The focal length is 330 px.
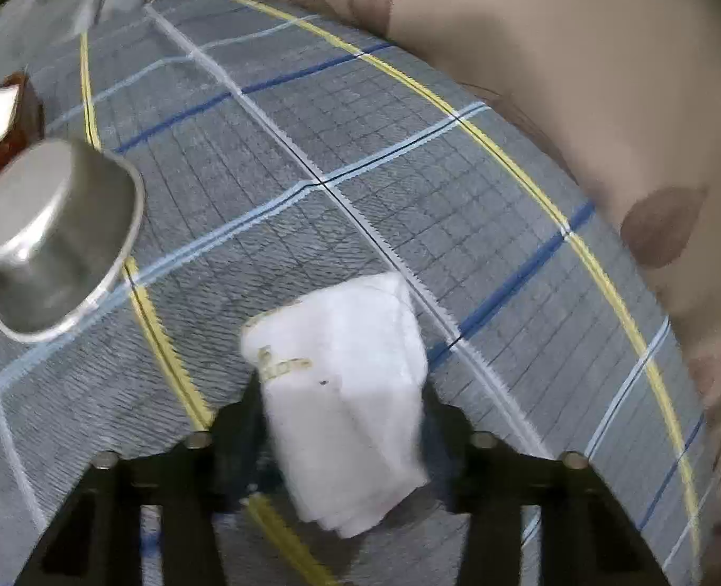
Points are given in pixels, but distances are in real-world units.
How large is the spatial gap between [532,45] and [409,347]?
21.5cm

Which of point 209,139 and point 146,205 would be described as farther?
point 209,139

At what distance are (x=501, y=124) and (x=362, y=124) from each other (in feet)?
0.337

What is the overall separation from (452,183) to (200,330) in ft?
0.504

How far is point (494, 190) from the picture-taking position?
17.9 centimetres

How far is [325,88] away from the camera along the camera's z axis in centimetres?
19.9

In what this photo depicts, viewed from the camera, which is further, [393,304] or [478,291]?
[478,291]

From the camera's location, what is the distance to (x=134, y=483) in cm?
5.7

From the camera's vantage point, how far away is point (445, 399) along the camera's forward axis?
0.430ft

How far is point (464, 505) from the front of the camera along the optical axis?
67 mm

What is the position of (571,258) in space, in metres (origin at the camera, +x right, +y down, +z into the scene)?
(0.130, -0.021, 0.170)

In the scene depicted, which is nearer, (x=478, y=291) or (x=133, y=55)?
(x=478, y=291)

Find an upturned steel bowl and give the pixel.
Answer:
(57, 237)

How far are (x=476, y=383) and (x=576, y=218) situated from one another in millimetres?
135

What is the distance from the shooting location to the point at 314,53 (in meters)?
0.218

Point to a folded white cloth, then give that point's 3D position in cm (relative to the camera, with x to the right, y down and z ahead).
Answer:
[343, 401], at (-0.5, 3.1, 8.9)

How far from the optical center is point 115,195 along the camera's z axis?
0.125 meters

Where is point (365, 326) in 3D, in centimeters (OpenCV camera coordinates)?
(0.1, 1.0, 10.0)

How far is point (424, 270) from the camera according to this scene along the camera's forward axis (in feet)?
0.503
